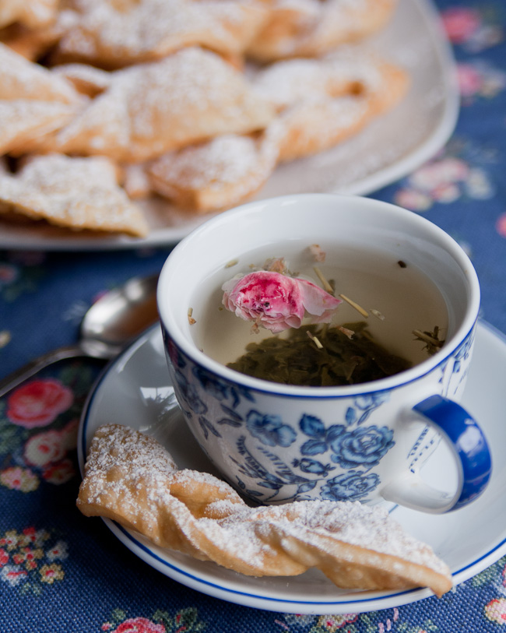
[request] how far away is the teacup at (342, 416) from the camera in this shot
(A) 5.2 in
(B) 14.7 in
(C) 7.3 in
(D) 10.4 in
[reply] D
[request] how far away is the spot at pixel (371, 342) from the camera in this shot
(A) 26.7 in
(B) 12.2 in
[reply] B
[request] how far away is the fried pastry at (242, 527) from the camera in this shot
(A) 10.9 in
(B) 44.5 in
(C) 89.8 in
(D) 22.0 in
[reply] A
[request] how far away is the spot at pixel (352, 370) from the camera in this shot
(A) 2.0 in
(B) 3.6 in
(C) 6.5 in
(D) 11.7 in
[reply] D
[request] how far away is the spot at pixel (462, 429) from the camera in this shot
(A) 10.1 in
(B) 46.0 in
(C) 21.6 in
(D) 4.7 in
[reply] A
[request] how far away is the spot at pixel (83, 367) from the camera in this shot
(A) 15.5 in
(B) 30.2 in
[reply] A
